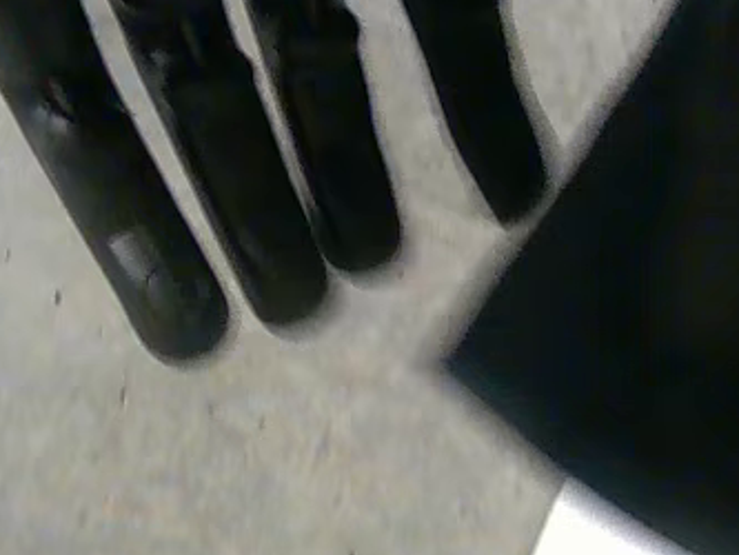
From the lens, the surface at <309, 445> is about 51cm away.
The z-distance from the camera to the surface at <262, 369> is 52cm.
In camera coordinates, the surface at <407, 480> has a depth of 51cm.
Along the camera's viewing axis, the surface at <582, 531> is 45cm out.
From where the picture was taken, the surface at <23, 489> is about 50cm away.
